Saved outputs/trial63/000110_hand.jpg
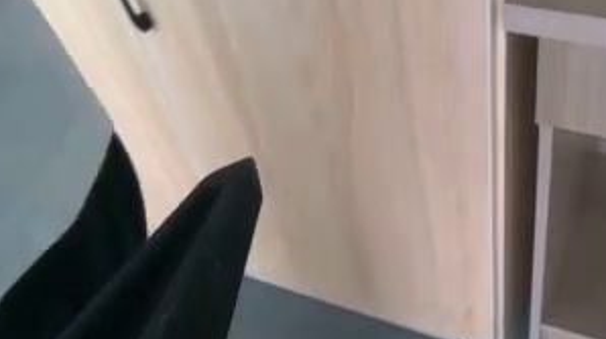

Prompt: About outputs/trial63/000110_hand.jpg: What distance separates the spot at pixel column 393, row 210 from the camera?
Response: It's about 79.3 cm away.

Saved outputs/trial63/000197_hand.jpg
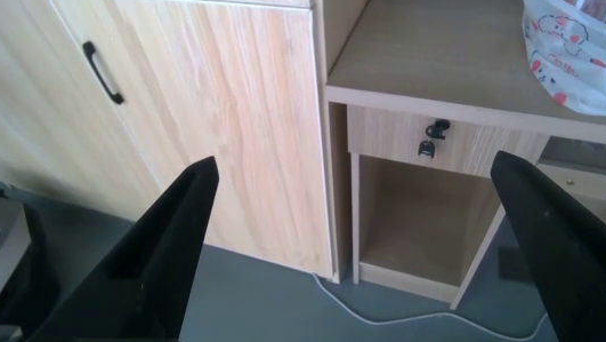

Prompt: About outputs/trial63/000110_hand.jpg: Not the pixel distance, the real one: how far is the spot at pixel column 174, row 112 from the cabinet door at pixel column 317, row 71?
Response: I get 24.0 cm.

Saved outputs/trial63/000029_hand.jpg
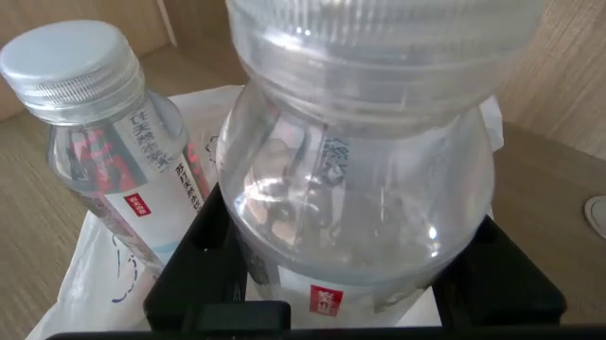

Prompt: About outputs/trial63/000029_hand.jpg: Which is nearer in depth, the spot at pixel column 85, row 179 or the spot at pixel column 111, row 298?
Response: Looks like the spot at pixel column 85, row 179.

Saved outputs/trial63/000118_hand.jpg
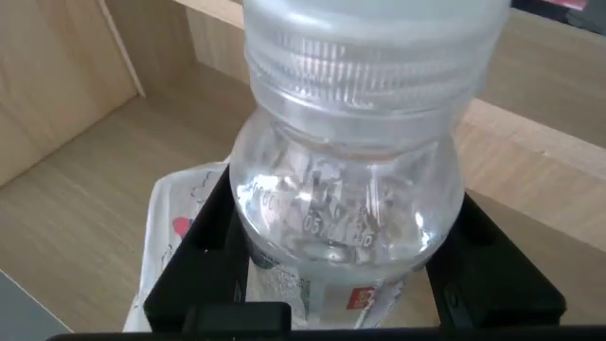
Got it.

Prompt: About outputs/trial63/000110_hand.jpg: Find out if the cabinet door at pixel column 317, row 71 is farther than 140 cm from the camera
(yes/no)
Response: No

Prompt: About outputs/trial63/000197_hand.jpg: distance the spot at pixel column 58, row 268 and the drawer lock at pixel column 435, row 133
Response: Around 110.8 cm.

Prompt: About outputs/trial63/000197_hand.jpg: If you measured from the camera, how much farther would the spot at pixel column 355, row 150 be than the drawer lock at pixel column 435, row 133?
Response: Close to 9.6 cm.

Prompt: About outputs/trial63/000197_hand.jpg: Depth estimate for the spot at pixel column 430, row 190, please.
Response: I'd say 103.4 cm.

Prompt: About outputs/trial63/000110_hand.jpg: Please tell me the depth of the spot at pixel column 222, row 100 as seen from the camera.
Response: Depth: 79.6 cm.

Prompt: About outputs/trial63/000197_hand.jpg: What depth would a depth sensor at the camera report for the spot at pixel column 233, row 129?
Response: About 65.4 cm from the camera.

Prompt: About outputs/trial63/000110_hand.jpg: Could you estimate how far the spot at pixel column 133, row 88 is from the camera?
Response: Roughly 86.0 cm.

